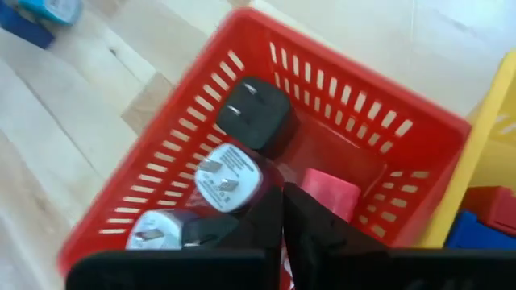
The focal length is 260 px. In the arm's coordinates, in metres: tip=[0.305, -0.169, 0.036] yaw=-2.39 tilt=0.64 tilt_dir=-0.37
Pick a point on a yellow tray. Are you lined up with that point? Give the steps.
Yellow tray: at (486, 166)
Spot straight below the gripper: (302, 196)
Offset right in the picture ≈ 0.094 m
Offset up in the picture ≈ 0.014 m
Picture right, in the arm's axes = (cos(yaw), sin(yaw)) = (cos(-2.39), sin(-2.39)) = (-0.731, -0.683)
Picture up, in the arm's axes = (-sin(yaw), cos(yaw)) = (0.683, -0.731)
Move = offset right × picture right + offset up × picture up = 0.094 × (-0.731, -0.683) + 0.014 × (0.683, -0.731) = (-0.059, -0.074) m
New position = tip + move = (0.305, -0.169) + (-0.059, -0.074) = (0.246, -0.243) m
Length of the move = √((-0.059)² + (-0.074)²) = 0.095 m
Lined up (within 0.02 m)? 0.095 ≥ 0.02, so no
